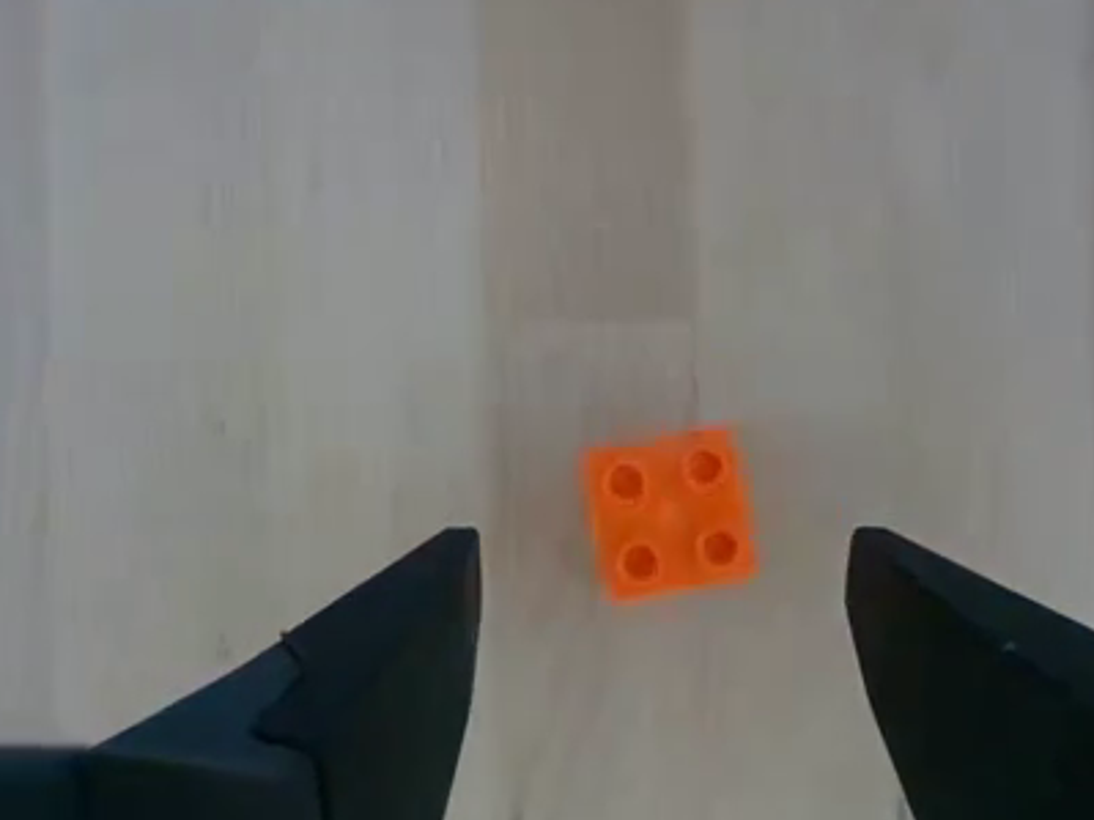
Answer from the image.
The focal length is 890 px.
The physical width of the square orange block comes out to 3 centimeters.
